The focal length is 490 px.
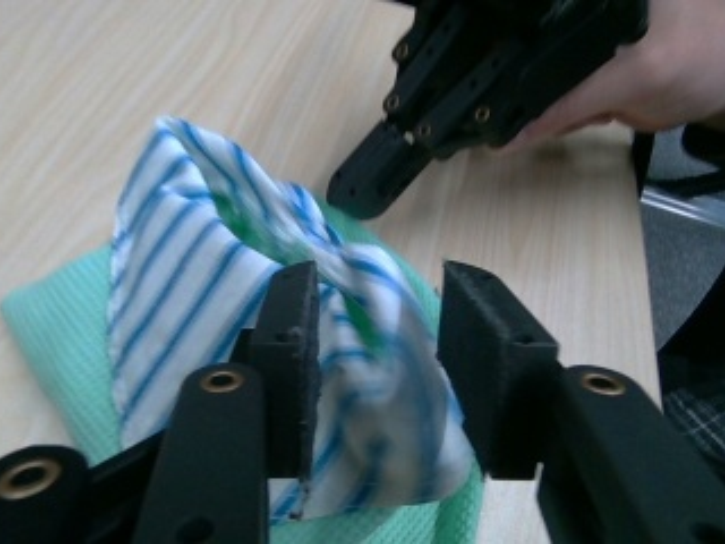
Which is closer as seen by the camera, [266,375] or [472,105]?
[266,375]

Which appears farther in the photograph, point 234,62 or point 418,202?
point 234,62

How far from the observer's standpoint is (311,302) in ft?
0.292

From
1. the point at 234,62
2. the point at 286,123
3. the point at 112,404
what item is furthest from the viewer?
the point at 234,62

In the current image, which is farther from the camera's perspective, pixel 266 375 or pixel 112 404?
pixel 112 404

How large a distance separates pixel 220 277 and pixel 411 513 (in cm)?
10.8

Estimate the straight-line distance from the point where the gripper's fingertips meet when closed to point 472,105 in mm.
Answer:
100

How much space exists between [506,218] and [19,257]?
226 mm

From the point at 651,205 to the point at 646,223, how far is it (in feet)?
0.258

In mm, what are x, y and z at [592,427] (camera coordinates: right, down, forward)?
(28, 19, 62)

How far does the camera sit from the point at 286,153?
257 millimetres

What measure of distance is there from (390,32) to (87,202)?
228mm

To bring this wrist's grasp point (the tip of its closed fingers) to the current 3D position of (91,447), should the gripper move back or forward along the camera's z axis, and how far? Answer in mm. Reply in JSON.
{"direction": "forward", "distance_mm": 44}

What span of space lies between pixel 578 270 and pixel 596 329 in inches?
1.26

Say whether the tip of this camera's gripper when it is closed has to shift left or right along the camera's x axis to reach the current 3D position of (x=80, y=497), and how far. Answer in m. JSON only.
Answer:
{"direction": "left", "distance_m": 0.035}

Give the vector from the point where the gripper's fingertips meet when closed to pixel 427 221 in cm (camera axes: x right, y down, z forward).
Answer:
(2.8, -3.3, 13.3)

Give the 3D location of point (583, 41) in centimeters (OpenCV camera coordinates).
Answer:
(7.4, -7.7, 16.7)

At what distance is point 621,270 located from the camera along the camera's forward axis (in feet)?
0.824

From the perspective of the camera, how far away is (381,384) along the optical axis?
0.107m

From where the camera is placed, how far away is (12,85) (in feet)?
0.821

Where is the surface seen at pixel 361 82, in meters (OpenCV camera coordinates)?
(-0.001, -0.116, 0.300)

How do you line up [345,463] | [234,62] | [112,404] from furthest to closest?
[234,62] > [112,404] > [345,463]

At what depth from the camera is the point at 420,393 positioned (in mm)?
106

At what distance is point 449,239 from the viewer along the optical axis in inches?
9.57

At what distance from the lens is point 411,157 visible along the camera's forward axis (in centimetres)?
19.3

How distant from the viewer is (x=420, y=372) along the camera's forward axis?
106 millimetres

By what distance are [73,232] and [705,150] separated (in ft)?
1.017
